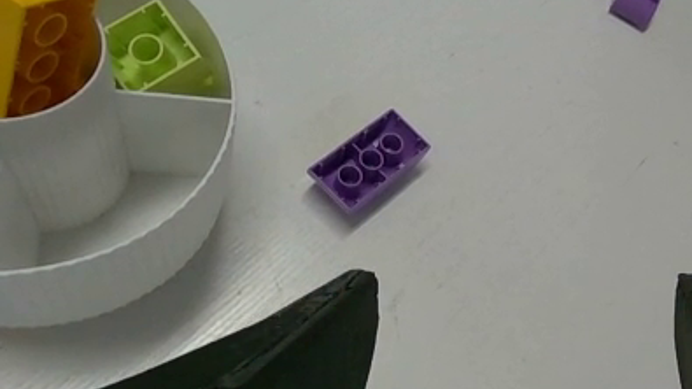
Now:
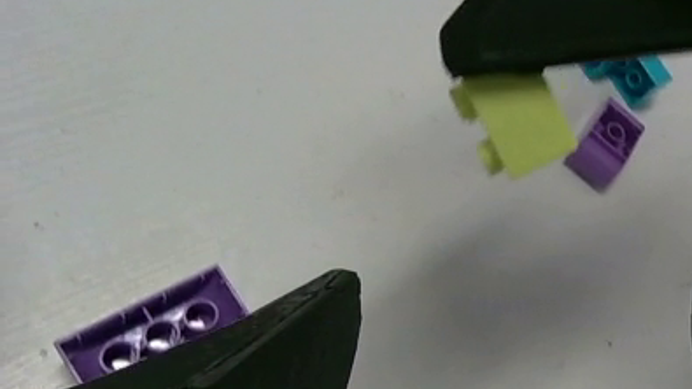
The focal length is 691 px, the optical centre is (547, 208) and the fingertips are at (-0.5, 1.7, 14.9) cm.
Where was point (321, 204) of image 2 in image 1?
[442, 63]
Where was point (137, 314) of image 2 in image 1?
[350, 148]
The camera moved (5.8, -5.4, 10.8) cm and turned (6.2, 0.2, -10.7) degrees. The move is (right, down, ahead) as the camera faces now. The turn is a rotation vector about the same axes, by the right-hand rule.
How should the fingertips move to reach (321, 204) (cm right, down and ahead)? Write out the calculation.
Same point in image 1: (442, 63)
Lens distortion: small
With the camera's turn undone = (442, 63) rotated by (-6.2, -0.2, 10.7) degrees = (463, 122)
Shift in x = 463 − 321 = 142 px
Pixels from centre = 463 − 547 = -84 px
Depth = (focal length × move right − pixels from centre × move ahead) ÷ shift = (691 × 5.8 − (-84) × 10.8) ÷ 142 = (4007.8 − (-907.2)) ÷ 142 = 4915 ÷ 142 = 34.6 cm
Right of the camera = (x − centre x) × depth ÷ focal length = (321 − 547) × 34.6 ÷ 691 = -11.3 cm
Down from the camera = (y − centre y) × depth ÷ focal length = (204 − 208) × 34.6 ÷ 691 = -0.2 cm
From the fingertips = (right, down, depth) − fingertips = (-11.3, -0.2, 34.6) − (-0.5, 1.7, 14.9) = (-10.8, -1.9, 19.7) cm
Between the fingers? no
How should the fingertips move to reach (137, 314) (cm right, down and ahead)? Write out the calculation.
Same point in image 1: (350, 148)
Lens distortion: small
With the camera's turn undone = (350, 148) rotated by (-6.2, -0.2, 10.7) degrees = (356, 187)
Shift in x = 356 − 137 = 219 px
Pixels from centre = 356 − 547 = -191 px
Depth = (focal length × move right − pixels from centre × move ahead) ÷ shift = (691 × 5.8 − (-191) × 10.8) ÷ 219 = (4007.8 − (-2062.8)) ÷ 219 = 6070.6 ÷ 219 = 27.7 cm
Right of the camera ≈ -16.7 cm
Down from the camera ≈ 4.3 cm
From the fingertips = (right, down, depth) − fingertips = (-16.7, 4.3, 27.7) − (-0.5, 1.7, 14.9) = (-16.2, 2.6, 12.8) cm
Between the fingers? no
